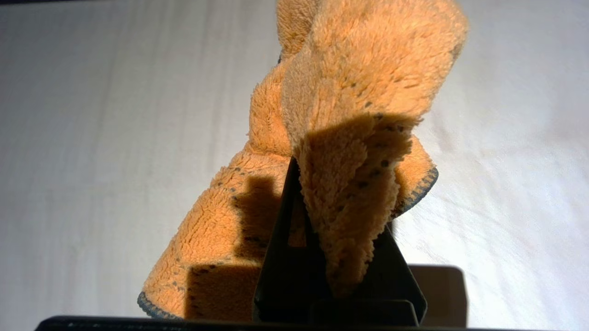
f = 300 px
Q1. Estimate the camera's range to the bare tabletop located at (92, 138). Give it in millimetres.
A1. 166 mm

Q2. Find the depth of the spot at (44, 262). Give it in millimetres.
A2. 153 mm

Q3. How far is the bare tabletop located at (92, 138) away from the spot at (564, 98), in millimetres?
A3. 244 mm

